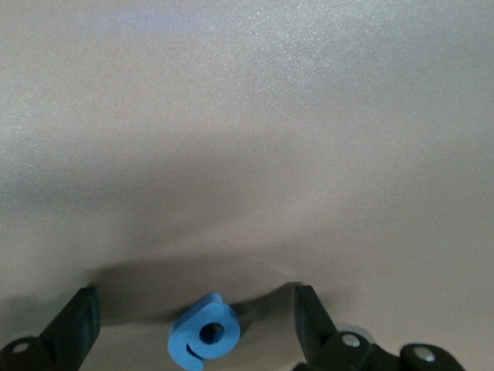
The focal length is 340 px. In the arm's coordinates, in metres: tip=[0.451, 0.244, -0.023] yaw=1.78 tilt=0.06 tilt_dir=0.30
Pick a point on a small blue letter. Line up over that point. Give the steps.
Small blue letter: at (205, 343)
Where the gripper would land: (197, 290)
Gap right in the image ≈ 0.005 m
Gap up in the image ≈ -0.012 m
Image right, in the arm's axes = (cos(yaw), sin(yaw)) = (cos(1.78), sin(1.78)) = (-0.208, 0.978)
Image up, in the arm's axes = (-sin(yaw), cos(yaw)) = (-0.978, -0.208)
Move = gap right * image right + gap up * image up = 0.005 * (-0.208, 0.978) + (-0.012) * (-0.978, -0.208) = (0.011, 0.007) m
Goal = tip + move = (0.451, 0.244) + (0.011, 0.007) = (0.462, 0.251) m
Distance to move = sqrt(0.011^2 + 0.007^2) = 0.013 m
Lined up already (within 0.02 m)? 0.013 < 0.02, so yes
